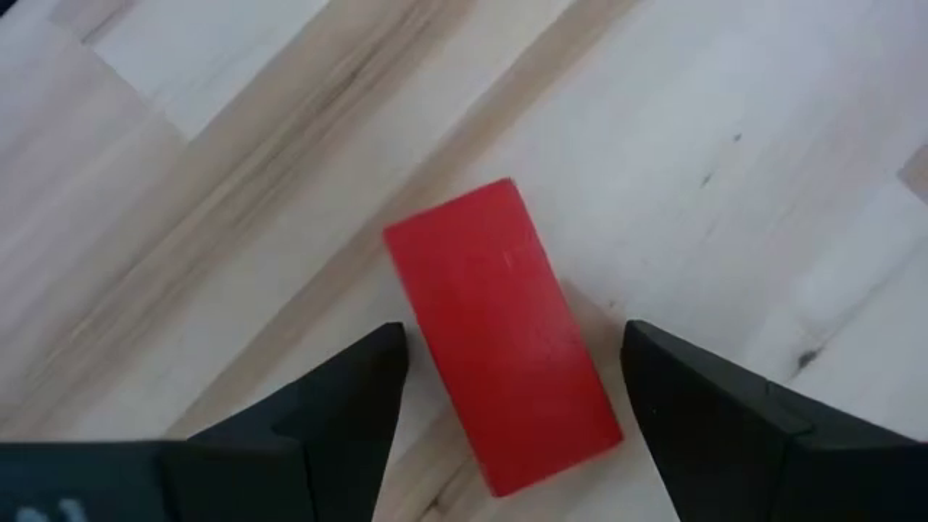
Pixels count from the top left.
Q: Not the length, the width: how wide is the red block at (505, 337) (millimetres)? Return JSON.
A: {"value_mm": 24}
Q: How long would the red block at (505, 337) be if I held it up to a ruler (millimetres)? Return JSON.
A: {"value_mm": 49}
